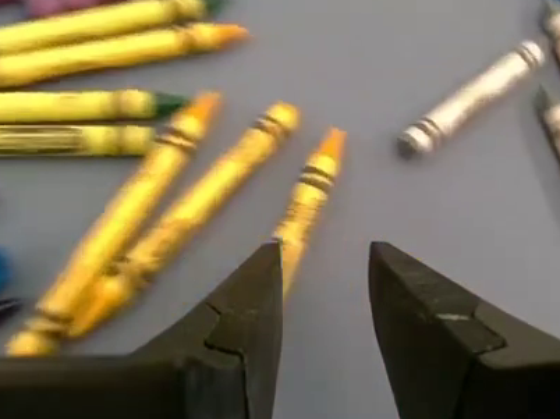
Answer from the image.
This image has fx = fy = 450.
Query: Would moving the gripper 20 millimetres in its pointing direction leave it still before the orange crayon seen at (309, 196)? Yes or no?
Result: Yes.
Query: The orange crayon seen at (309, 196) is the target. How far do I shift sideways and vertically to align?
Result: Left by 3 millimetres / up by 6 millimetres.
